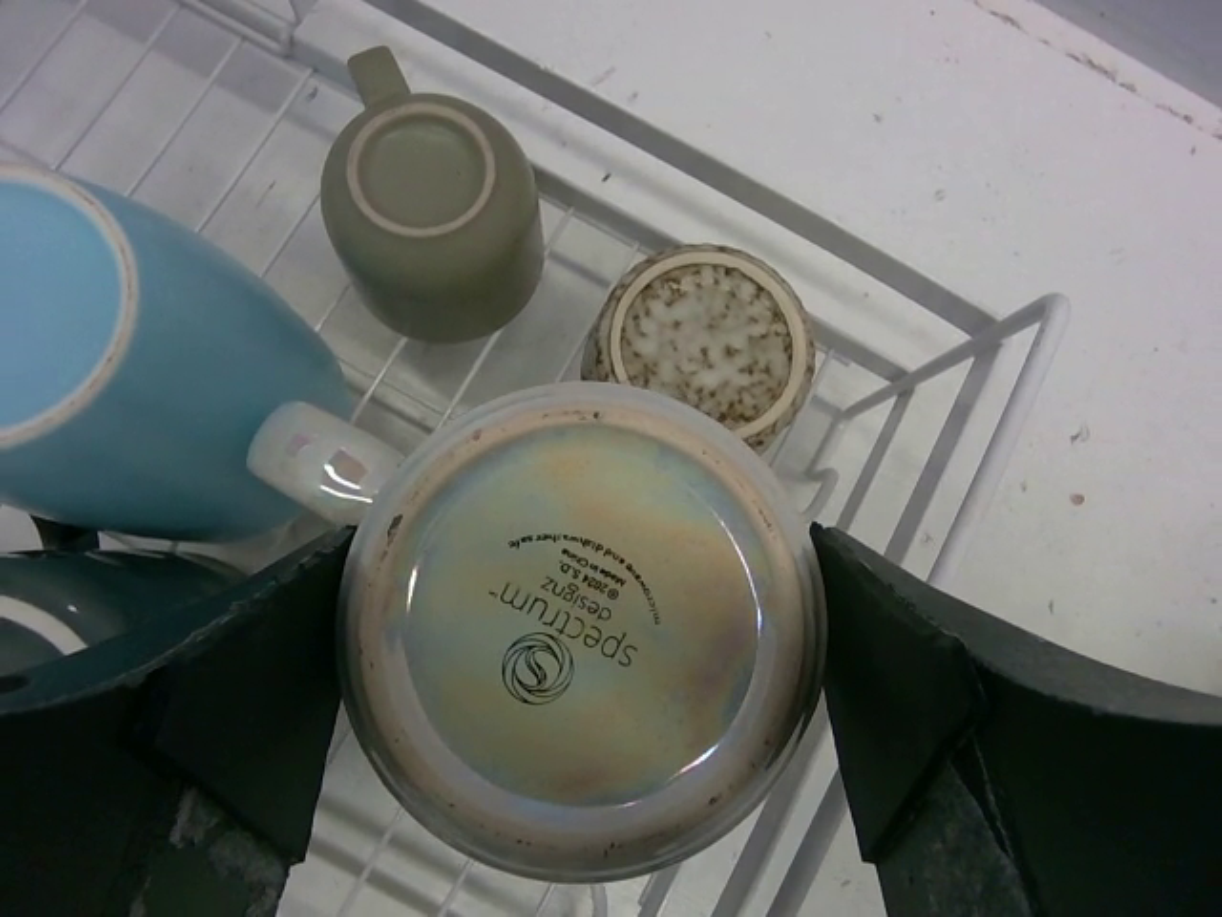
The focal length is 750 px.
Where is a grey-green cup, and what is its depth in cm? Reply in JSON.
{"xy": [430, 209], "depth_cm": 20.0}
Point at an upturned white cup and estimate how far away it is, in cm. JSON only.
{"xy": [583, 623], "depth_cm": 11.8}
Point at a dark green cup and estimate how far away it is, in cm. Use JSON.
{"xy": [48, 623], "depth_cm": 14.5}
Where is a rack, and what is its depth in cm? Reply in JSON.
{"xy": [955, 411], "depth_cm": 20.3}
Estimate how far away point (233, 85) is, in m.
0.304
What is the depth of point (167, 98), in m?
0.301
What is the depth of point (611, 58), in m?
0.323
